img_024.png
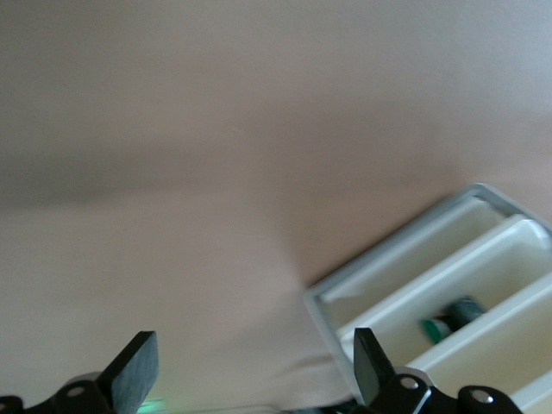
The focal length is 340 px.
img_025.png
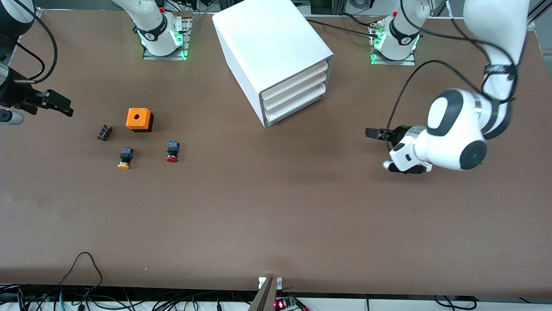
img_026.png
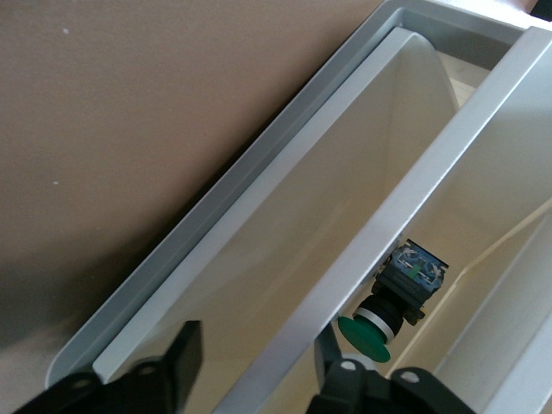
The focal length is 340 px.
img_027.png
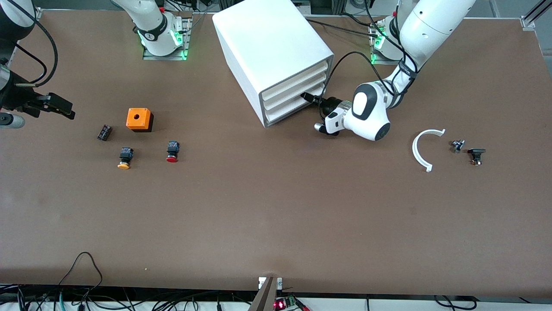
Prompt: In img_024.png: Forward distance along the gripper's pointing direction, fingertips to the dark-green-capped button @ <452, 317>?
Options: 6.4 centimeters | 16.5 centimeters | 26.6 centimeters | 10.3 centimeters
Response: 26.6 centimeters

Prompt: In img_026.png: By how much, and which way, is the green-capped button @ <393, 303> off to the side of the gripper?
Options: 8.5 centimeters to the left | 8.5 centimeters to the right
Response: 8.5 centimeters to the right

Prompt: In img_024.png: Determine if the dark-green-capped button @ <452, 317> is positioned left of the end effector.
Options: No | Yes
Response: No

